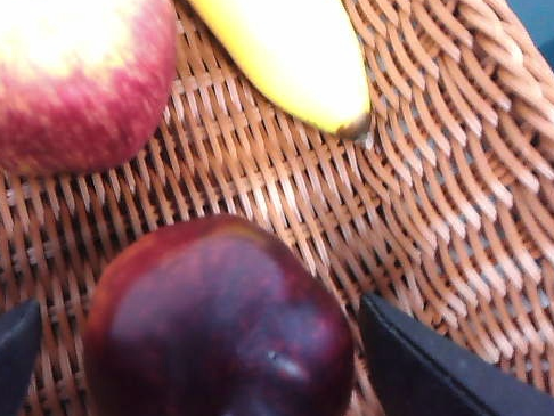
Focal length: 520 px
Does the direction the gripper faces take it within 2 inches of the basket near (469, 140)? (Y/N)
N
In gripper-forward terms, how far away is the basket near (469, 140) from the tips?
0.04 meters
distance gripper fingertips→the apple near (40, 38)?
0.08 meters
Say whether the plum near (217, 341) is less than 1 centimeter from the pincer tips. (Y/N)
N
